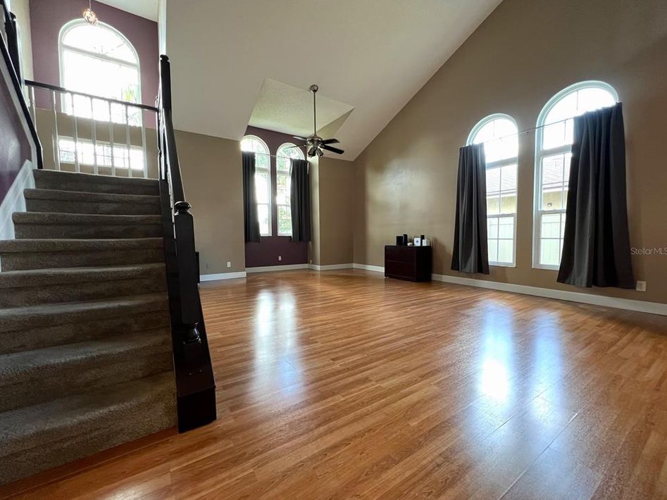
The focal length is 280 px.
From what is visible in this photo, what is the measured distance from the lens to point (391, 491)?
1090 mm

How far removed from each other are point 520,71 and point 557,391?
5.05 metres

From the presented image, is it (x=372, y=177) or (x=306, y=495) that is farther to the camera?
(x=372, y=177)

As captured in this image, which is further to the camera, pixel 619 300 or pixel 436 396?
pixel 619 300

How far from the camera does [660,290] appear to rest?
11.0 feet

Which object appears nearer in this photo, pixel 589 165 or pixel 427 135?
pixel 589 165

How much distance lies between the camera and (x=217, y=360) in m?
2.23

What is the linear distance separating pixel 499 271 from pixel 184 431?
521cm

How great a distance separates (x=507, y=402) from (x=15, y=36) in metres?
5.08

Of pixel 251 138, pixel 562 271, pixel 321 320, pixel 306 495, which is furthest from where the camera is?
pixel 251 138

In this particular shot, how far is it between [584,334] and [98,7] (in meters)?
9.95

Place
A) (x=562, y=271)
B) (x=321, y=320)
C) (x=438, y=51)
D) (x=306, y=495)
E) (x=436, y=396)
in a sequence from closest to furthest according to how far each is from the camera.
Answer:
(x=306, y=495) < (x=436, y=396) < (x=321, y=320) < (x=562, y=271) < (x=438, y=51)

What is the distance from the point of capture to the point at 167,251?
6.92 ft

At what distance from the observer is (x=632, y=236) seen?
3.54 m

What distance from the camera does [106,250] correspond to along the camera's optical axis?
2156 mm

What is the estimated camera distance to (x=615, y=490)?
110 cm

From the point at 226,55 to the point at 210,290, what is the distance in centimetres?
402

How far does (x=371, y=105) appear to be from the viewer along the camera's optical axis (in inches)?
253

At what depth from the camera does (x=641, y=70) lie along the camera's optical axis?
3.44 meters

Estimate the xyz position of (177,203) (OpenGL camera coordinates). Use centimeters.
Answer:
(-86, 26, -152)

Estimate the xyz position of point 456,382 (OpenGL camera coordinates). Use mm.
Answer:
(847, -913, -1898)

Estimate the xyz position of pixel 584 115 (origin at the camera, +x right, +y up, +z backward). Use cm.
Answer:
(346, 185, -381)

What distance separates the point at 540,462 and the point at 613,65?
16.4 feet
